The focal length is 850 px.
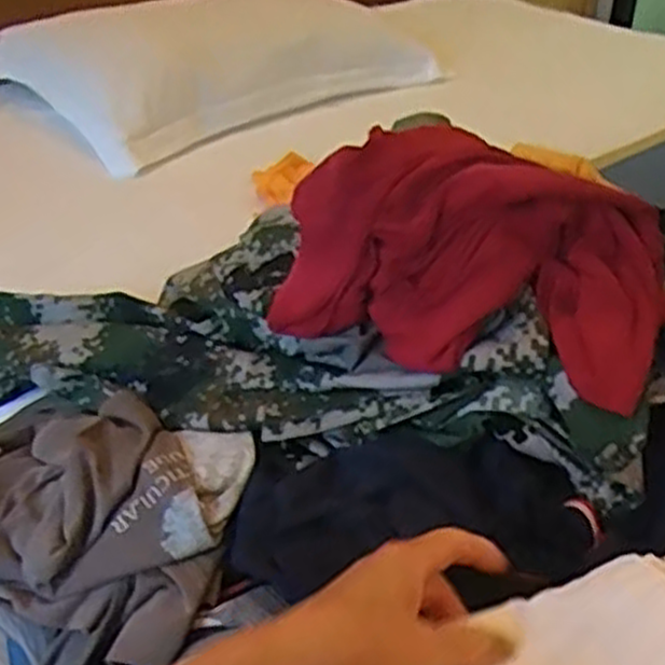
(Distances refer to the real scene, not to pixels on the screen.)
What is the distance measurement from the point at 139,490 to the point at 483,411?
0.247 meters

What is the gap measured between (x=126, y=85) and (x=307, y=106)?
305mm

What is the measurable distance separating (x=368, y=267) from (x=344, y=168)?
0.249 feet

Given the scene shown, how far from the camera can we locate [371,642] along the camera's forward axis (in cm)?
39.7

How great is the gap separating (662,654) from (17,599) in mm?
423

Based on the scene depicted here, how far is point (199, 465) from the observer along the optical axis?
2.034ft

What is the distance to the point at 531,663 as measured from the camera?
0.424 m

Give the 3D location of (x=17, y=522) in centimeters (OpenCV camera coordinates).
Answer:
(-23.2, 14.0, 61.9)

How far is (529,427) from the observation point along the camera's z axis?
591 millimetres

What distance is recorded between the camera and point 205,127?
1346 millimetres

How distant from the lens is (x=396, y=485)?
584mm

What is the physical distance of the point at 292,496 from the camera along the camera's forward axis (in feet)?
1.915

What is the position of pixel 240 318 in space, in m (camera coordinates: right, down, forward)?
(-0.078, -0.012, 0.724)

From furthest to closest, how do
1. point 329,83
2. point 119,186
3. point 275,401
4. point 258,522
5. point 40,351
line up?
point 329,83
point 119,186
point 40,351
point 275,401
point 258,522

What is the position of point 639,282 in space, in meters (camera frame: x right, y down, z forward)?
(0.211, -0.034, 0.593)

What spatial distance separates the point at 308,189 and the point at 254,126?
0.769 meters

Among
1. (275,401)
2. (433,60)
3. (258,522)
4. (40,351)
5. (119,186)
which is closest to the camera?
(258,522)

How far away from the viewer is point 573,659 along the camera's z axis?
409 millimetres

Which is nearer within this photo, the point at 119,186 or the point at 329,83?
the point at 119,186

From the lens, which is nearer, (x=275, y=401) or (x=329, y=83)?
(x=275, y=401)

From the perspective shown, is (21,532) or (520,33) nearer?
(21,532)

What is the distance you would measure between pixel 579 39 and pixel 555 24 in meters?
0.053

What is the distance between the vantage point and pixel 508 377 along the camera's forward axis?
586 millimetres
